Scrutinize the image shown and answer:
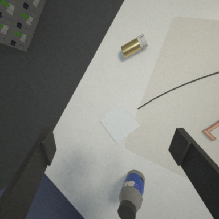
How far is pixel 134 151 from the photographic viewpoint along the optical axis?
309 mm

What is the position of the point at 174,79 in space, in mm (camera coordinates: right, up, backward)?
(130, 62, -270)

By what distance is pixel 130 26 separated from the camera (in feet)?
0.951

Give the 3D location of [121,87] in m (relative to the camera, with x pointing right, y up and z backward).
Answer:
(0.028, 0.052, -0.308)

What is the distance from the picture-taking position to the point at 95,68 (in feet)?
1.072

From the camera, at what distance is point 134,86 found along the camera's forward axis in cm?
29.8

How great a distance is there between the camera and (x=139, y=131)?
11.86 inches

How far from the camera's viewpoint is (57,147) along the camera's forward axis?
0.390 m

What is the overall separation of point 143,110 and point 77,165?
0.804ft

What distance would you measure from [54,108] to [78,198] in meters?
0.935

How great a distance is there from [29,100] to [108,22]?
1.030m

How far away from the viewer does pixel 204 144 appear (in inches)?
10.30

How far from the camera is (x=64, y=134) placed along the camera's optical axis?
37.6cm

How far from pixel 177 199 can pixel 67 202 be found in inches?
14.80

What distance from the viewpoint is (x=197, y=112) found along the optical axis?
0.261m

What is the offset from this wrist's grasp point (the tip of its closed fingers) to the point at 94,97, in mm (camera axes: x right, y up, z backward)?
(-44, 52, -241)

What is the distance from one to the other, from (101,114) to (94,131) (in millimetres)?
53

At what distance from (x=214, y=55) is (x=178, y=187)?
0.892ft

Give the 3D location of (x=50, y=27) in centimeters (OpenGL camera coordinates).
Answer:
(-52.7, 72.5, -110.5)
